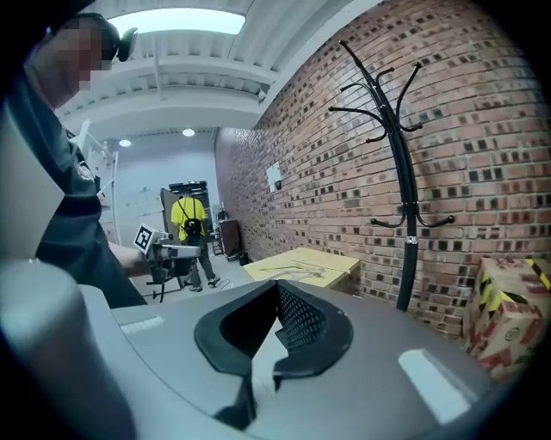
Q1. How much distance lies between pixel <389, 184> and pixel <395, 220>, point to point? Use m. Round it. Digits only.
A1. 0.20

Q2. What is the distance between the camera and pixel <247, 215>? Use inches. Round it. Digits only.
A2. 105

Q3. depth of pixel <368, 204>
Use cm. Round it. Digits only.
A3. 68

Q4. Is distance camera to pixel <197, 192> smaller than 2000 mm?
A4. No

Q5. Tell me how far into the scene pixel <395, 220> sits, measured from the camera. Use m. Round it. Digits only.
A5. 0.56

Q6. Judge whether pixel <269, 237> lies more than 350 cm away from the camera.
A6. No

